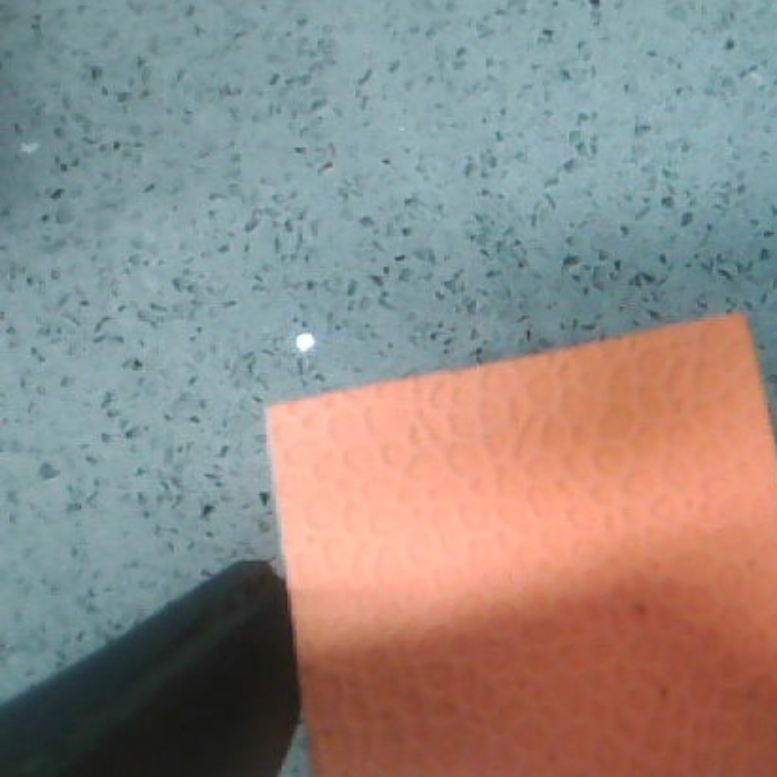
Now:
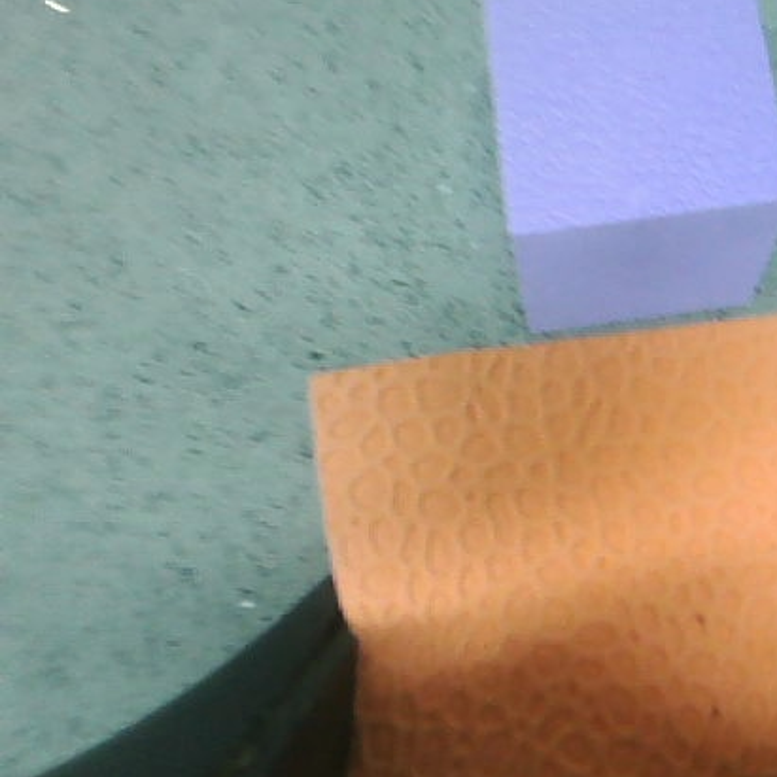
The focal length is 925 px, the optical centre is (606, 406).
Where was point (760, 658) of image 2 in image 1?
moved
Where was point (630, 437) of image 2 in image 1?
moved
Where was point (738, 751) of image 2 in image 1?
moved
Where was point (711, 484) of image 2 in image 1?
moved
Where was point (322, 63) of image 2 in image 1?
out of view
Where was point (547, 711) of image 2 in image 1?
moved
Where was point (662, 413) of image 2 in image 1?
moved
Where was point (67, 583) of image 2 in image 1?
out of view
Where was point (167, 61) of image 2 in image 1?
out of view
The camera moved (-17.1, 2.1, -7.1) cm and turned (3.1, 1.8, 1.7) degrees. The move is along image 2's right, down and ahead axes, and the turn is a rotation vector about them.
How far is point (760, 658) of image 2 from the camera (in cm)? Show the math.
Match in image 1: it moved, so can't triangulate
Estimated depth: about 9.8 cm
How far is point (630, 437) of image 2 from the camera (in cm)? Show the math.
Match in image 1: it moved, so can't triangulate
Estimated depth: about 9.9 cm
